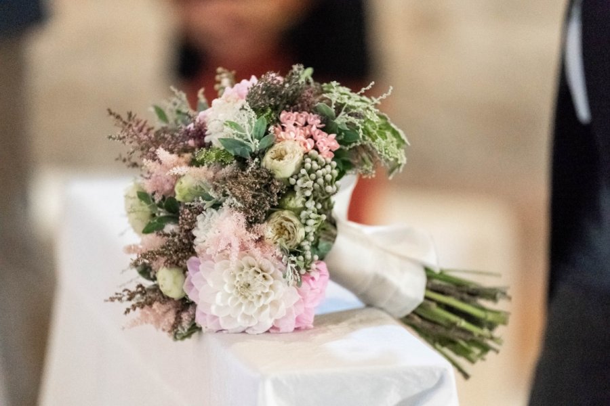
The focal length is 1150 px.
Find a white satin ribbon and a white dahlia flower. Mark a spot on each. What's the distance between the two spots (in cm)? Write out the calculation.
White satin ribbon: pixel (379, 259), depth: about 106.0 cm
White dahlia flower: pixel (241, 294), depth: about 93.1 cm
Difference in the image plane: about 12.2 cm
Depth difference = 106.0 - 93.1 = 12.9 cm
Total distance = sqrt(difference in the image plane^2 + depth difference^2) = sqrt(12.2^2 + 12.9^2) = 17.8 cm
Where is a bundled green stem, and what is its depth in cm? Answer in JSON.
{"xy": [459, 317], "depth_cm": 114.3}
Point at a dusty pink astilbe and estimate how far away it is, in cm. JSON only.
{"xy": [230, 235], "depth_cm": 91.5}
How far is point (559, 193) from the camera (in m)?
1.368
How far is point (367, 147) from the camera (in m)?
1.002
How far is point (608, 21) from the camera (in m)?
1.145
